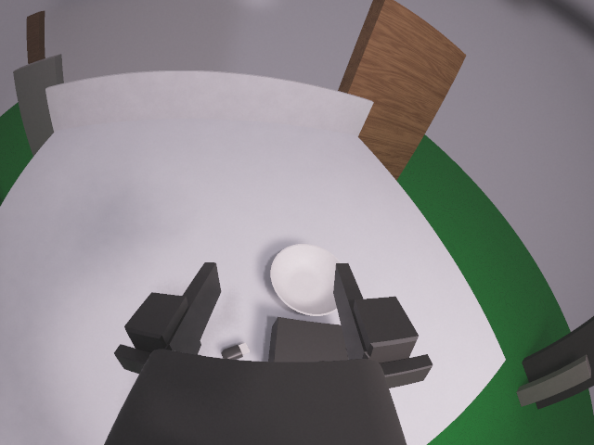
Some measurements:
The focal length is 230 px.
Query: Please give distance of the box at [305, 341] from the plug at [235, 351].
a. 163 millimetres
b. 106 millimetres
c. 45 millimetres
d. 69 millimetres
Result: b. 106 millimetres
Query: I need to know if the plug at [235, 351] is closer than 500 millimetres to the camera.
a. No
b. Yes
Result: b. Yes
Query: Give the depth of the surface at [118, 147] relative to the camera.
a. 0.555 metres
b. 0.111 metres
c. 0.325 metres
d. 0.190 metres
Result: a. 0.555 metres
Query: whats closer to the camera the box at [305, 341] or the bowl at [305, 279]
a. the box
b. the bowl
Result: a. the box
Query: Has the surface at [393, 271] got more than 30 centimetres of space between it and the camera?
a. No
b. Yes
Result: b. Yes
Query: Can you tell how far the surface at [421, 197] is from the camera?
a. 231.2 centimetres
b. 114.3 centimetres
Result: a. 231.2 centimetres
